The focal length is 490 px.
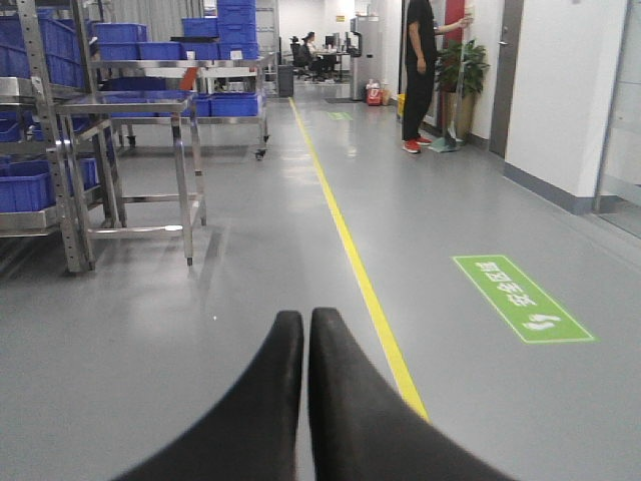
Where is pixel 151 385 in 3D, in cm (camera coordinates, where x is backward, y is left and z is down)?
(-153.8, 49.8, 51.7)

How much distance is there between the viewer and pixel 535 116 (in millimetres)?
3438

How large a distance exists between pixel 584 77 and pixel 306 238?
6.224 feet

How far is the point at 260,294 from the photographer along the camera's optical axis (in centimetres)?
208.9

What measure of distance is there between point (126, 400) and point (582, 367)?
1.44 metres

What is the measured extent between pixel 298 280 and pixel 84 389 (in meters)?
0.97

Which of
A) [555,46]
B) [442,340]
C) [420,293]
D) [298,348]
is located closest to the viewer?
[298,348]

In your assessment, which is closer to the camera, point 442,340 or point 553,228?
point 442,340

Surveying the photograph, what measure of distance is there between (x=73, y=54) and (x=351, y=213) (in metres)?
1.75

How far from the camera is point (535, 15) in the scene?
340.8 centimetres

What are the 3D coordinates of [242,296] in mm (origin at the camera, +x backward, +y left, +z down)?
(-2071, 290, 325)

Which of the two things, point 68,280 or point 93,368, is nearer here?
point 93,368

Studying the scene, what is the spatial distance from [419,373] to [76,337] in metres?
1.22

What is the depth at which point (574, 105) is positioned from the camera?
302.2 cm

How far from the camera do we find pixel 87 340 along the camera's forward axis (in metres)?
1.77

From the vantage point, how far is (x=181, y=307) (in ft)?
6.53

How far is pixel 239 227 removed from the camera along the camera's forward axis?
111.58 inches

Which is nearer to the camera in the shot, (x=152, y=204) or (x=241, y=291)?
(x=241, y=291)

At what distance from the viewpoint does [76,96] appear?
2363mm

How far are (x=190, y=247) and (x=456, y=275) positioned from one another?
1247mm

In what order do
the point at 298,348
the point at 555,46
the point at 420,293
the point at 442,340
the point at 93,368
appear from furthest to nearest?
the point at 555,46, the point at 420,293, the point at 442,340, the point at 93,368, the point at 298,348

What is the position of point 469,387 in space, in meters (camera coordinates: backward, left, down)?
(-1.531, -0.484, 0.520)

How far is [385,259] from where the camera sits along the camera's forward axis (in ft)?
7.96
